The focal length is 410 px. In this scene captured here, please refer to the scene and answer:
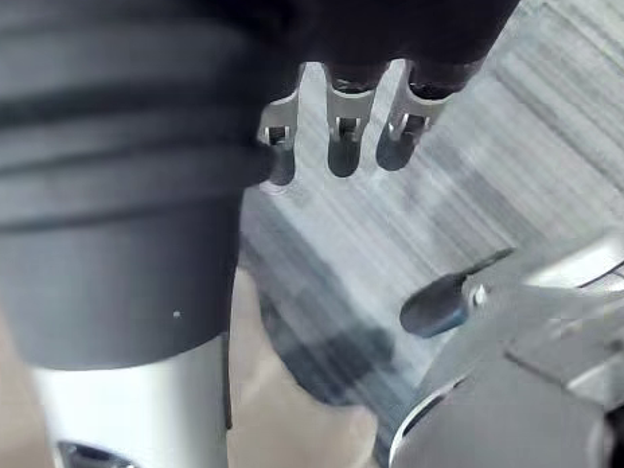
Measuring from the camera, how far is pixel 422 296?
0.578m

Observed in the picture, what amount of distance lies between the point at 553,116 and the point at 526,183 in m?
0.091

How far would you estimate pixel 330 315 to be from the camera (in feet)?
2.060

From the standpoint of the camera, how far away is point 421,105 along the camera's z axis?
151 mm

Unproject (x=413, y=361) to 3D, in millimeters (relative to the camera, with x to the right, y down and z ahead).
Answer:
(146, 184, 590)

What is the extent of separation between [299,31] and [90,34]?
0.035 meters

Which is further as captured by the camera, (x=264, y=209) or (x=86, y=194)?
(x=264, y=209)

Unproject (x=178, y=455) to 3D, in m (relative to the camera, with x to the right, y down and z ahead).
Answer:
(-0.022, 0.035, 0.062)

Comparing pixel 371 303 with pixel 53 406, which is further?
pixel 371 303

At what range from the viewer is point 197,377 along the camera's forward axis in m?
0.063

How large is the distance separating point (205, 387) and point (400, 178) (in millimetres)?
577

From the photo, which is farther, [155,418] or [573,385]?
[573,385]

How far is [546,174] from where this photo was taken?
56.4cm

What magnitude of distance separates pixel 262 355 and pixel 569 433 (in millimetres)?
280

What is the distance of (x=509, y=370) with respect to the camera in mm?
132

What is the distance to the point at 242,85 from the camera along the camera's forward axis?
59 mm

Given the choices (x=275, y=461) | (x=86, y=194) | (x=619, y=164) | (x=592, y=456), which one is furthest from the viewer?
(x=619, y=164)

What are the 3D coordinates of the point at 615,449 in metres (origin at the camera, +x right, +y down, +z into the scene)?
(0.070, 0.050, 0.094)

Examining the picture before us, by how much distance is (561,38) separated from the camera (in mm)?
572

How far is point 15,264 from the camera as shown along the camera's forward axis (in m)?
0.053

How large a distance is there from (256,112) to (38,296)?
41mm

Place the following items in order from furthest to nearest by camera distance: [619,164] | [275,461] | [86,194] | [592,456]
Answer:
[619,164] → [275,461] → [592,456] → [86,194]

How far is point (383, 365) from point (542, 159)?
0.352m
